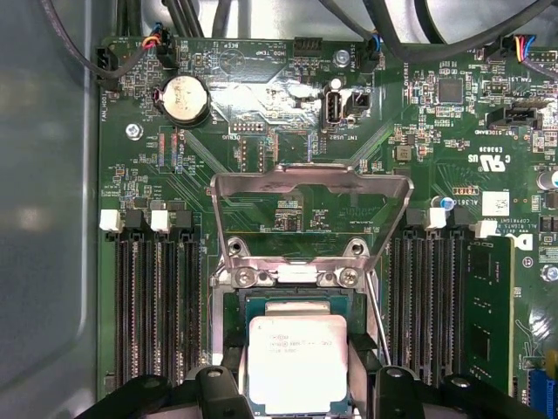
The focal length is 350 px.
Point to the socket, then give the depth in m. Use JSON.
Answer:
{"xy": [233, 318], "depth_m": 0.158}

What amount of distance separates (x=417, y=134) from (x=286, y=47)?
0.074 metres

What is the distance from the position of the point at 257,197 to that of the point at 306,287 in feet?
0.152

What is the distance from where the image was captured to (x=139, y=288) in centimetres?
15.5

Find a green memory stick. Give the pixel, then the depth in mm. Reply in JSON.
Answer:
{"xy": [488, 315], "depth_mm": 140}

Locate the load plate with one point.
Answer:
(309, 178)

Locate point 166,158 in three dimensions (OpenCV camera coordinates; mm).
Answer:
(-52, -25, 158)

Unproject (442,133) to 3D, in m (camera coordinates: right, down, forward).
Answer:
(0.077, -0.038, 0.162)

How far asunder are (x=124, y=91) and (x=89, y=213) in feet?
0.190

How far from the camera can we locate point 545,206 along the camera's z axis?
6.43 inches

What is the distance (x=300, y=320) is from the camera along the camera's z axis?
5.91 inches

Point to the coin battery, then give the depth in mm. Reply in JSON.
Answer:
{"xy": [185, 98], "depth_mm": 153}

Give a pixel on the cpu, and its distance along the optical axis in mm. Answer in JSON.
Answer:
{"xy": [298, 361], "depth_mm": 149}

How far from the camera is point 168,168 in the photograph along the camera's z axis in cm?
15.8

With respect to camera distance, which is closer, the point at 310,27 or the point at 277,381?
the point at 277,381

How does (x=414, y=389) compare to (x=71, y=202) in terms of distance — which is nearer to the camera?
(x=414, y=389)

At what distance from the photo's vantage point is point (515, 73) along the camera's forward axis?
0.537 ft

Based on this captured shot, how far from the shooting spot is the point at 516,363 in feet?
0.535

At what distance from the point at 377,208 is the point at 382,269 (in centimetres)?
2.9

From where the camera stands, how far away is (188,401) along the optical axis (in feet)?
0.316

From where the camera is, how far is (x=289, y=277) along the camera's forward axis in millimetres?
155

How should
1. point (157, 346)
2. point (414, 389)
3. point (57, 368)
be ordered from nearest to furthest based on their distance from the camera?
1. point (414, 389)
2. point (57, 368)
3. point (157, 346)
